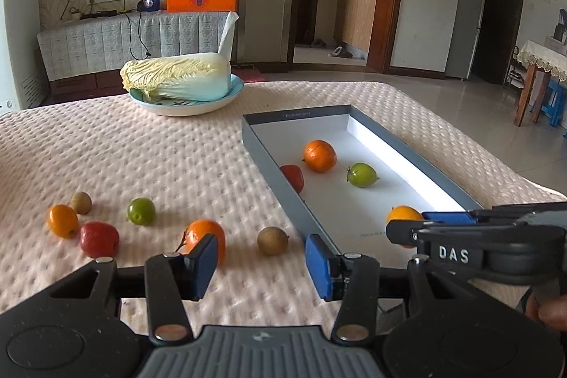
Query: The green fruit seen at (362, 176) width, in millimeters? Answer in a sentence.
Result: A gripper closing on the green fruit seen at (362, 176) needs an opening of about 31 mm.
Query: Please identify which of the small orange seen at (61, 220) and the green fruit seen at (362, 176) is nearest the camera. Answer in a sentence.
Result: Looking at the small orange seen at (61, 220) and the green fruit seen at (362, 176), the camera sits closer to the small orange.
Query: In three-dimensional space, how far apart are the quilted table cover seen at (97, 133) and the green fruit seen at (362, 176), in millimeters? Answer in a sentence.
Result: Between the quilted table cover seen at (97, 133) and the green fruit seen at (362, 176), the distance is 380 mm.
